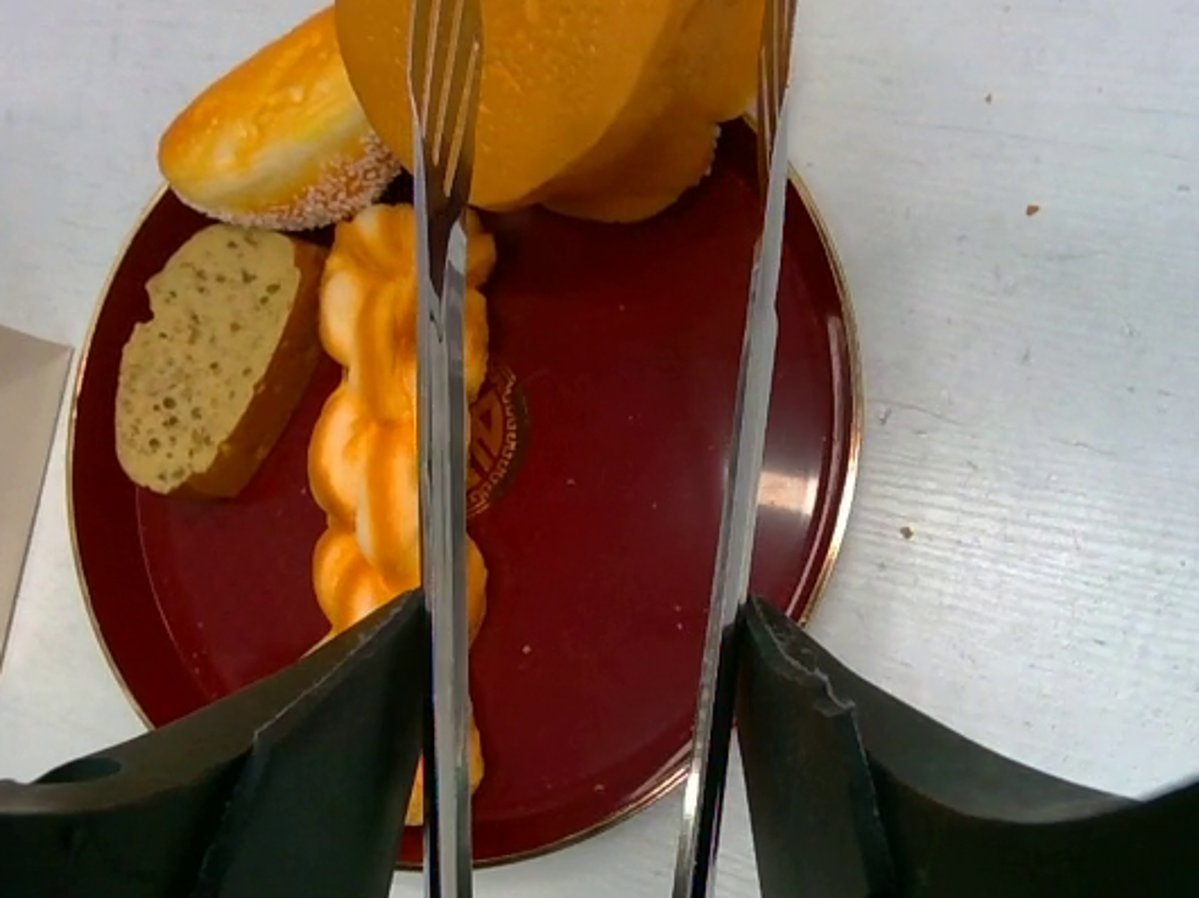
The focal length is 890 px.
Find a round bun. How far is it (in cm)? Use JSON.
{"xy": [274, 148], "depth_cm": 29.8}
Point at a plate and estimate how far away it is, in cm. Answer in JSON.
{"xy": [616, 322], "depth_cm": 31.4}
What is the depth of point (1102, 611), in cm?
26.5
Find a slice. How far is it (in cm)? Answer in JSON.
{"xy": [216, 374], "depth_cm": 33.2}
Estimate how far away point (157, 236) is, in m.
0.349
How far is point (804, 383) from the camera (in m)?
0.293
